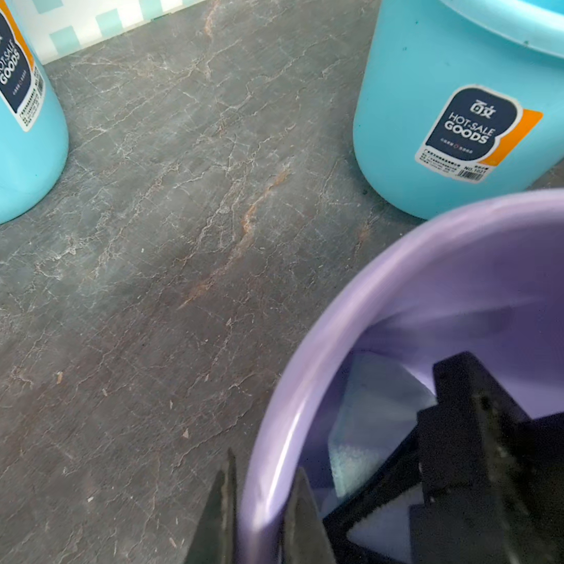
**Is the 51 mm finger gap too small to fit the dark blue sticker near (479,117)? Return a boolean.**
false

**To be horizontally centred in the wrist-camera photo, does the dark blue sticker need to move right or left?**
left

